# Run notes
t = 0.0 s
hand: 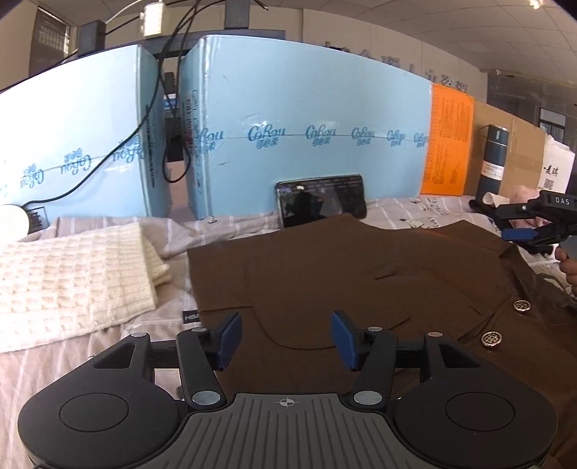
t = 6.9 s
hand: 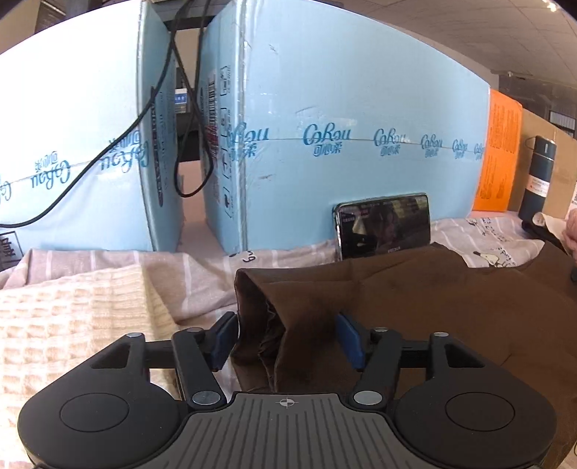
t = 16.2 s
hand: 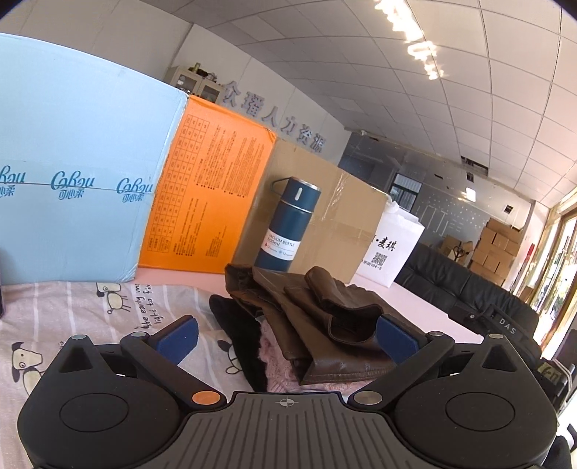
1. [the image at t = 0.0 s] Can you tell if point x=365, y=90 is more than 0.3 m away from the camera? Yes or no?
Yes
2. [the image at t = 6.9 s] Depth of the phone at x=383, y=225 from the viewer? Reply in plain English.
Roughly 0.305 m.
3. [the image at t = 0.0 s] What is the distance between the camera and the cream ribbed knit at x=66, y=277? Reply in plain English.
Around 0.193 m.
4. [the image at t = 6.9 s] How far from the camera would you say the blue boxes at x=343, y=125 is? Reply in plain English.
The camera is 0.250 m from the blue boxes at x=343, y=125.
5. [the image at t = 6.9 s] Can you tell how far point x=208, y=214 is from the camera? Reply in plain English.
Looks like 0.377 m.
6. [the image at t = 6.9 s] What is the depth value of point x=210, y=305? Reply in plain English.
Maybe 0.205 m.
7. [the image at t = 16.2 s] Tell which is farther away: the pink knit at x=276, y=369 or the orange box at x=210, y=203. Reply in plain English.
The orange box is the farther one.
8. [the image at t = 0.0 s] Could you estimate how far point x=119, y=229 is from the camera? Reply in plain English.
I'd estimate 0.283 m.
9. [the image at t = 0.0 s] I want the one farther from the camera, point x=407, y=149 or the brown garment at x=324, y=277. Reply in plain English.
Point x=407, y=149 is further away.
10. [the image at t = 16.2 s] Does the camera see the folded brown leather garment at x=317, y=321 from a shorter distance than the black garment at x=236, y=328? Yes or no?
Yes
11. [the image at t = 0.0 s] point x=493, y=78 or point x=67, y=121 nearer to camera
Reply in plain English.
Point x=67, y=121 is closer to the camera.
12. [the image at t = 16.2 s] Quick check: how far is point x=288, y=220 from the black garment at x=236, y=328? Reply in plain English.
About 0.227 m apart.
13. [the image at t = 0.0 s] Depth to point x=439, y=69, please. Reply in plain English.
4.097 m or so.
